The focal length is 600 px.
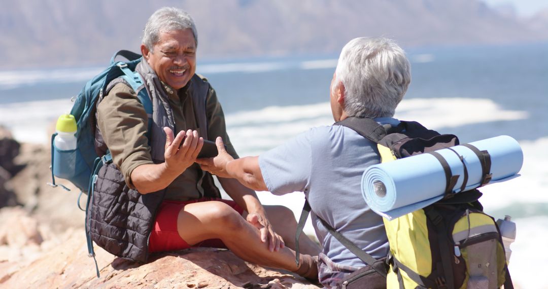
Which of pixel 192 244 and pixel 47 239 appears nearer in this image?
pixel 192 244

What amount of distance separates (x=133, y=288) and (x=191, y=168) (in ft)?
2.37

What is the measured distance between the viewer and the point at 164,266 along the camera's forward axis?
10.3 feet

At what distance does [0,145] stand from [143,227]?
26.3ft

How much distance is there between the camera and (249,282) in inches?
126

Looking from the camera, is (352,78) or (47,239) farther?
(47,239)

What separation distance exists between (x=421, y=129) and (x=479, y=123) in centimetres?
1800

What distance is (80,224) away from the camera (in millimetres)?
7852

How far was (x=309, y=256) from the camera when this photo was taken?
333cm

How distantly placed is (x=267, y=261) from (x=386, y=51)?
1493 millimetres

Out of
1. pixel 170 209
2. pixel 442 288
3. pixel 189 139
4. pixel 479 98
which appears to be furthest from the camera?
pixel 479 98

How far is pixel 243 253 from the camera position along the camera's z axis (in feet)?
10.8

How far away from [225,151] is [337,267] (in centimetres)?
85

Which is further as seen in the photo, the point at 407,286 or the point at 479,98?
the point at 479,98

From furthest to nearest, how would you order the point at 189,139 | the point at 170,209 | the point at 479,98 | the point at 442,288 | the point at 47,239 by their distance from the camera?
the point at 479,98, the point at 47,239, the point at 170,209, the point at 189,139, the point at 442,288

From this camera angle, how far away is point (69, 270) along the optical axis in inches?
149

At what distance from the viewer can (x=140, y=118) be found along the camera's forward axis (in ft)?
9.97

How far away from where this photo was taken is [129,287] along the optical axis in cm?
304

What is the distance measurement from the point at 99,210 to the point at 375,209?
167 centimetres

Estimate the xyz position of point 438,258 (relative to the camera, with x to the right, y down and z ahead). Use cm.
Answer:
(58, 40, 212)

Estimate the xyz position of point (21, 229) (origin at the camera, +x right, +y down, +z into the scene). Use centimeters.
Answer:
(-258, 87, 612)

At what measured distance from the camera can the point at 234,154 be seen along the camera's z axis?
3428 mm

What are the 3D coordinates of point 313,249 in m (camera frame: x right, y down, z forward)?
(0.23, 0.63, 3.56)
